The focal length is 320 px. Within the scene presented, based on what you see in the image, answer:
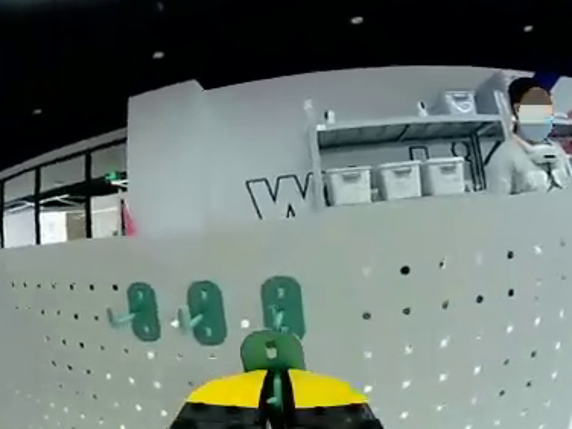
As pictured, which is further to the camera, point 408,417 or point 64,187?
point 64,187

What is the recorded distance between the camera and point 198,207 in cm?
268.8

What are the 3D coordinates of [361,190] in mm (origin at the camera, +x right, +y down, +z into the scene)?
(493, -154, 2069)

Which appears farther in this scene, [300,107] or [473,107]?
[300,107]

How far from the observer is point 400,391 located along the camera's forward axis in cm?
18.1

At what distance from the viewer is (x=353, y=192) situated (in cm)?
207.2

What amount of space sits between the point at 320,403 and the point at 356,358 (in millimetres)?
119

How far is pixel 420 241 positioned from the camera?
0.186 m

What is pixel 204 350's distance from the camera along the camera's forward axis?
0.202 metres

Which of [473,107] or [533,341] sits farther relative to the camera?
[473,107]

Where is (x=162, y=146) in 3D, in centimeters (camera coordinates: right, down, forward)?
(-112.6, -62.4, 274.7)

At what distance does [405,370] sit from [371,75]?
2915 mm

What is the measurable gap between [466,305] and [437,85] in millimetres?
3003

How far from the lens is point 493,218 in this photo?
17.9 centimetres

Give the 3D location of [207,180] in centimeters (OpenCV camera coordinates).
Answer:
(-68.2, -30.1, 275.1)

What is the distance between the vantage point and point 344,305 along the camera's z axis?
0.625 feet

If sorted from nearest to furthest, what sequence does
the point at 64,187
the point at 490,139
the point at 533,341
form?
the point at 533,341 → the point at 490,139 → the point at 64,187

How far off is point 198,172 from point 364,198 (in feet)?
4.733

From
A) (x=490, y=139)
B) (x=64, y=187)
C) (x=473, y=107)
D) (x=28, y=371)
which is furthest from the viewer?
(x=64, y=187)

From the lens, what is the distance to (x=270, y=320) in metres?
0.196

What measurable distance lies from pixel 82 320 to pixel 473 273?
0.297 m

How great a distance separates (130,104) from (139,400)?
3.224 metres

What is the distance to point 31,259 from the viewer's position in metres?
0.233
